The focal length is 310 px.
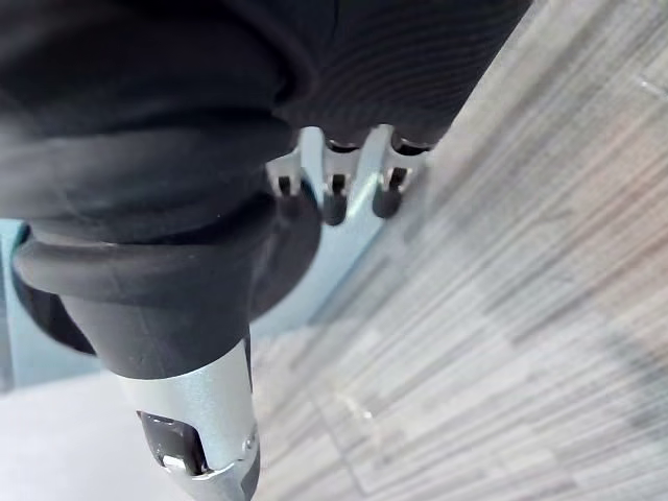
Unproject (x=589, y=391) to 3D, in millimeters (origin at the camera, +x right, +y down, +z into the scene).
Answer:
(445, 216, 526)

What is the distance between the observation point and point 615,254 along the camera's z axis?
0.49m

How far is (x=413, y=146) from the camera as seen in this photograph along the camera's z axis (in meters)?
0.11

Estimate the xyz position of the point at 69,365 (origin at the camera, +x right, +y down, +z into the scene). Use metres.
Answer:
(-0.393, 0.157, 0.481)

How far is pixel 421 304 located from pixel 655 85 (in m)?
0.53

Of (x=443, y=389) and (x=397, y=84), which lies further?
(x=443, y=389)

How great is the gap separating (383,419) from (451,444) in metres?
0.20

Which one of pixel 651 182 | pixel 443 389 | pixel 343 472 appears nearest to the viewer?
pixel 651 182

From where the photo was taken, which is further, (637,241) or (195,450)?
(637,241)

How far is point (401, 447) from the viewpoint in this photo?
32.46 inches

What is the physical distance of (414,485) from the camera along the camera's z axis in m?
0.80

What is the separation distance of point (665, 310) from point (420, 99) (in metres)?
0.62

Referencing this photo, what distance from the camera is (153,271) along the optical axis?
2.07 inches

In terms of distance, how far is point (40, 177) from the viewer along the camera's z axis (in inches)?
1.62

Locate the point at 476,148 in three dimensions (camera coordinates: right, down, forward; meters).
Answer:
(0.303, -0.230, 0.630)

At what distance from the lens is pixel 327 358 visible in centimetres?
102.2

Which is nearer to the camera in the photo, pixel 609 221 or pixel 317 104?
pixel 317 104

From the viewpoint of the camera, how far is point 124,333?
0.06 metres

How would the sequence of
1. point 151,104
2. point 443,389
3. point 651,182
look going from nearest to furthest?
point 151,104 → point 651,182 → point 443,389

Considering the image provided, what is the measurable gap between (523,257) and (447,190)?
0.669 ft

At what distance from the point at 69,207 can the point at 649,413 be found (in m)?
0.72

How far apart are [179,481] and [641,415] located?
67.8 centimetres

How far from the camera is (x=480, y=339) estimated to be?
0.65 m
